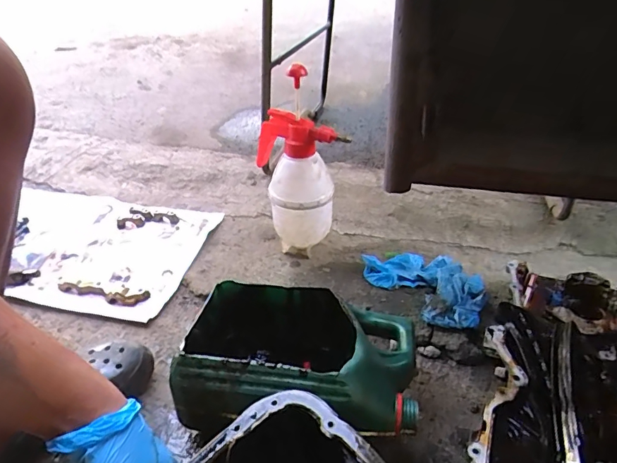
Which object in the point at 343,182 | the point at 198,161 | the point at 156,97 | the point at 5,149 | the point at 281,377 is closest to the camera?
the point at 5,149

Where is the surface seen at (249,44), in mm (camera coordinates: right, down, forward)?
(-265, -848, 2005)

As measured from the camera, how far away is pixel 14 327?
0.30 metres

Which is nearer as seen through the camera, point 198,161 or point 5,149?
point 5,149

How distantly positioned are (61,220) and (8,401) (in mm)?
739

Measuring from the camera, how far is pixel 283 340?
2.138 ft

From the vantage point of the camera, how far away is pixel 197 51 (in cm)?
205.5

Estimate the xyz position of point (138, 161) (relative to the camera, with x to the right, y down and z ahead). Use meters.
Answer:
(-0.437, -0.180, 1.137)

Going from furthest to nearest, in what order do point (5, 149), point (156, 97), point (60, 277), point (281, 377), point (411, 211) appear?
1. point (156, 97)
2. point (411, 211)
3. point (60, 277)
4. point (281, 377)
5. point (5, 149)

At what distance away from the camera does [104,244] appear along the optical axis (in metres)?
0.88

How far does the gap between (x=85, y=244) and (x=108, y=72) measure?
3.913ft

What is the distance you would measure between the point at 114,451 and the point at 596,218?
0.89 m

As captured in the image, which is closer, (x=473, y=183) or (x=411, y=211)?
(x=473, y=183)

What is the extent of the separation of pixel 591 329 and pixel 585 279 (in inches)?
3.17

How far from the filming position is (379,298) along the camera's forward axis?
0.73 meters

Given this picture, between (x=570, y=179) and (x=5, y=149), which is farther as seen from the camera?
(x=570, y=179)

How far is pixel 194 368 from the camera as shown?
1.575 ft

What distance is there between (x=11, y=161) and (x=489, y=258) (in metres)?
0.72

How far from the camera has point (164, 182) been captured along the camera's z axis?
3.475 ft

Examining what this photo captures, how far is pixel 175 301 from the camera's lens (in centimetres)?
76.3

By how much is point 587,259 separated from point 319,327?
49.9cm

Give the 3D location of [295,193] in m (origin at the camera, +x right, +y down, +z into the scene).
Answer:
(-0.021, -0.063, 0.735)

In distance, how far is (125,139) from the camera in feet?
4.20
